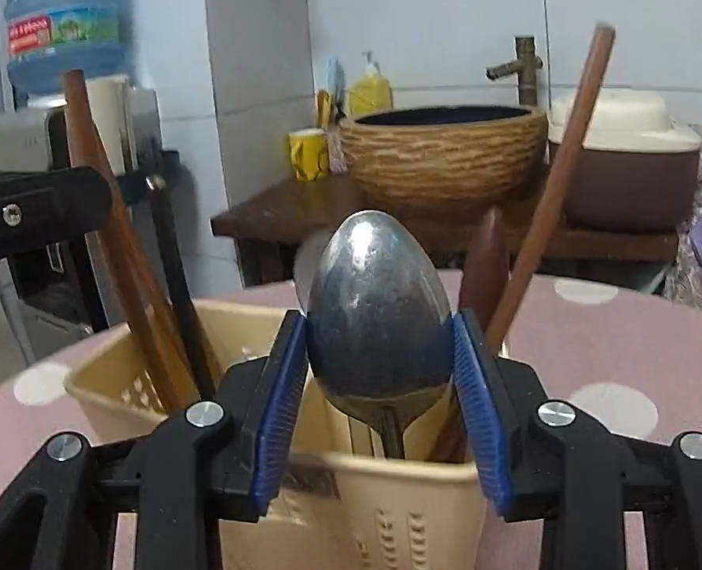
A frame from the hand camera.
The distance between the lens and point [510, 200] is 78 cm.
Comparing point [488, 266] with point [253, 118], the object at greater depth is point [253, 118].
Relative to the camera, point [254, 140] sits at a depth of 98 cm.
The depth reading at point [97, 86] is 68 cm.
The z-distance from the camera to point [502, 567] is 22 cm.
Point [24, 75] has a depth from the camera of 73 cm.
